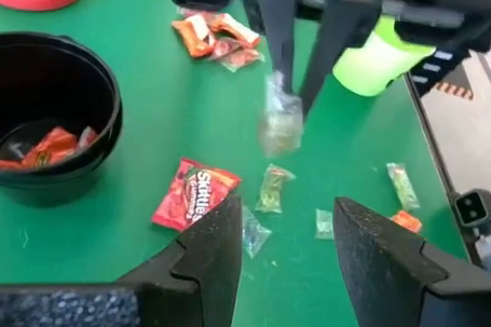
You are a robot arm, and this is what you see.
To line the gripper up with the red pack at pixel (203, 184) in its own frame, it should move 74 mm to the left and 119 mm down.
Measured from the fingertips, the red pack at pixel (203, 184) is 304 mm away.
